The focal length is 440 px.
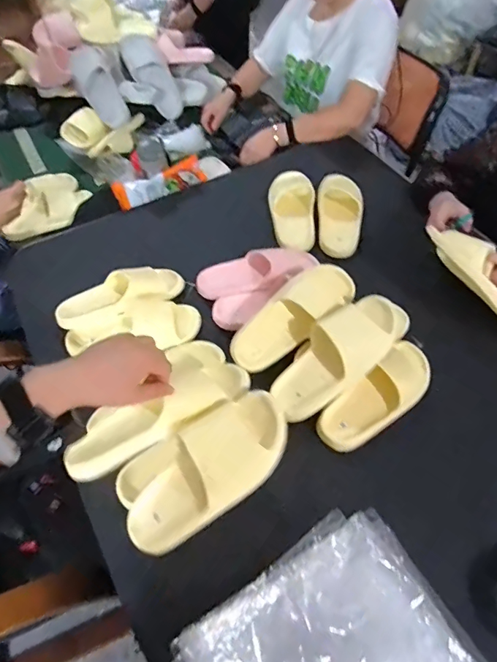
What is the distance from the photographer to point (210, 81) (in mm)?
1527

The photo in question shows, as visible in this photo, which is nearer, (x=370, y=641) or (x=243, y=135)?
(x=370, y=641)

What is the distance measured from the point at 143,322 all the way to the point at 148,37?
108.6 centimetres

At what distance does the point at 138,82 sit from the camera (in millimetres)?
1406

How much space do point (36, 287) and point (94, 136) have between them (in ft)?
1.89

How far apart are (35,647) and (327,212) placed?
1.36 m

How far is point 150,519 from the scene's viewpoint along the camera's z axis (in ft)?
1.92

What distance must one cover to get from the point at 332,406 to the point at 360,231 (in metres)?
0.46

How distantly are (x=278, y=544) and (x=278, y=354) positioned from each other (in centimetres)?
31.6

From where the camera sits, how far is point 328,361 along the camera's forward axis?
0.75 m

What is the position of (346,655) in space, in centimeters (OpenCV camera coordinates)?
(12.2, 40.4, 55.1)

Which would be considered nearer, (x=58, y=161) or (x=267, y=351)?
(x=267, y=351)

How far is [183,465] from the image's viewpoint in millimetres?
578

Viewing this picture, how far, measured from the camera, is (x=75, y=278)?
3.598 ft

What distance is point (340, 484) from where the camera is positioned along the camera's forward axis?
0.70 meters

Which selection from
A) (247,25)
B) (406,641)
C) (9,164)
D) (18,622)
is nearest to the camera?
(406,641)

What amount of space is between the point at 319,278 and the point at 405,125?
1.97 metres

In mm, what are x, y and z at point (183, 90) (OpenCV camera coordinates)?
(-215, -792, 1453)

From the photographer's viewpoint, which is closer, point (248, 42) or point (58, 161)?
point (58, 161)

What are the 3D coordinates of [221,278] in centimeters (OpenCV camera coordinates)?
(-5.6, -11.1, 92.5)

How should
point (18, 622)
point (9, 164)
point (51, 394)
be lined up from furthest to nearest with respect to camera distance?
point (9, 164) > point (18, 622) > point (51, 394)

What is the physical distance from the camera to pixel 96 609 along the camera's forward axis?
49.15 inches

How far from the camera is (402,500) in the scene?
27.04 inches
